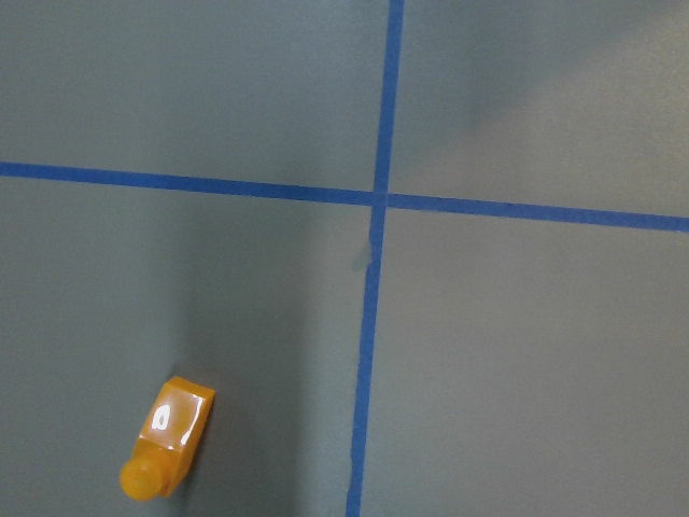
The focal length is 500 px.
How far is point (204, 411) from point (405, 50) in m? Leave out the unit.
0.279
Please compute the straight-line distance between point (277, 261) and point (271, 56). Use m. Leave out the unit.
0.141
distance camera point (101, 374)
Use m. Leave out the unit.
0.351
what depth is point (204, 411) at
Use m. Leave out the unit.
0.332
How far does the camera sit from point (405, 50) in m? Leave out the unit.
0.339
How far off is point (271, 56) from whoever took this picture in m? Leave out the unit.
0.342
